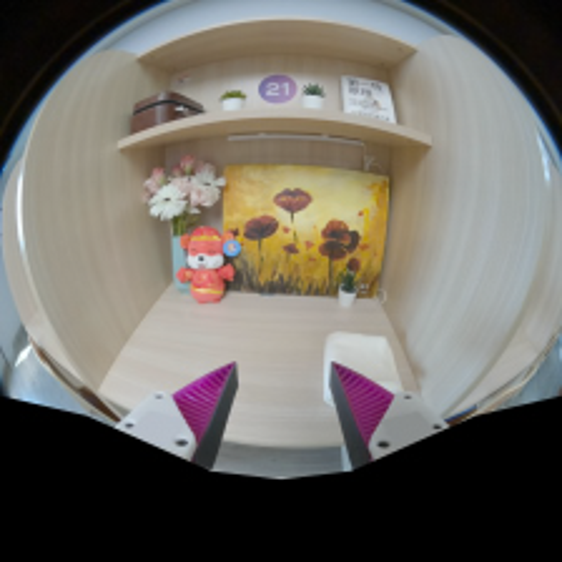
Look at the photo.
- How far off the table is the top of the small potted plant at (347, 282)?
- It reaches 118mm.
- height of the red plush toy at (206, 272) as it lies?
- It's 201mm tall.
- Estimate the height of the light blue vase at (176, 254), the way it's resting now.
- Its top is 196mm up.
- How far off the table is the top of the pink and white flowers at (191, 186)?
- It reaches 404mm.
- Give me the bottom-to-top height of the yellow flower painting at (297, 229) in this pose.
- It's 372mm tall.
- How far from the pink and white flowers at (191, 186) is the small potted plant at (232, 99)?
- Roughly 257mm.
